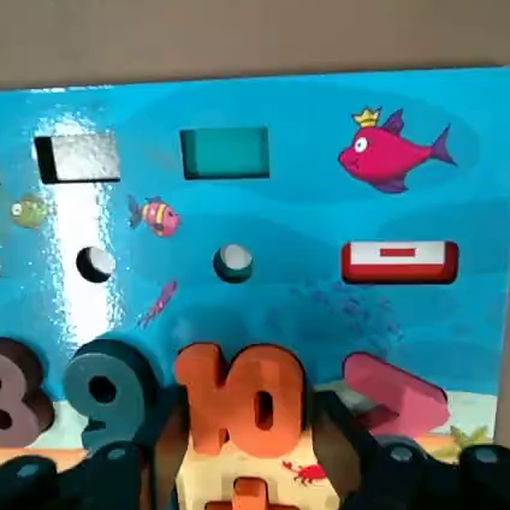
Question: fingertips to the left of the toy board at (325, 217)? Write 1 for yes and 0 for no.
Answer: 1

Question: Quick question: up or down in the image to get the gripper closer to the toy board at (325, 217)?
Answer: up

